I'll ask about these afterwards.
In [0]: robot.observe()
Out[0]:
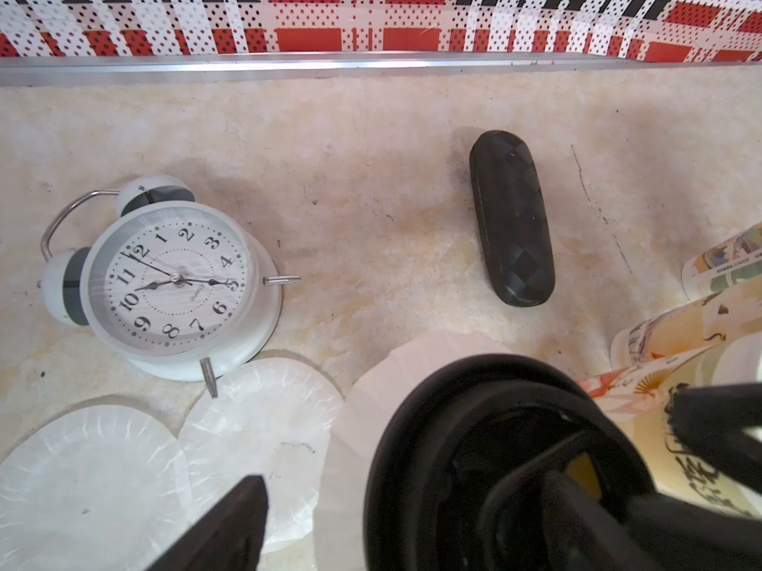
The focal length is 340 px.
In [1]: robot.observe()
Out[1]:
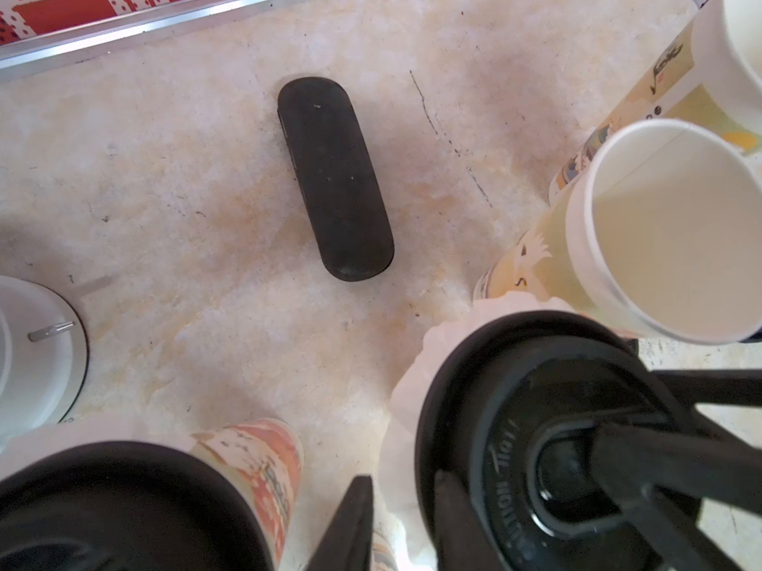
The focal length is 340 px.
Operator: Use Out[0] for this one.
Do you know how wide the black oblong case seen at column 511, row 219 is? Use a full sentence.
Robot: A grasp on the black oblong case seen at column 511, row 219 requires a jaw opening of about 2.4 inches.
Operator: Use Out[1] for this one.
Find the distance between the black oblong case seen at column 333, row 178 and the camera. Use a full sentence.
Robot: The black oblong case seen at column 333, row 178 lies at roughly 10.3 inches from the camera.
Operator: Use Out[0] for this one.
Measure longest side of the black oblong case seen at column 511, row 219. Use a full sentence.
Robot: Measured end to end, the black oblong case seen at column 511, row 219 is approximately 6.3 inches.
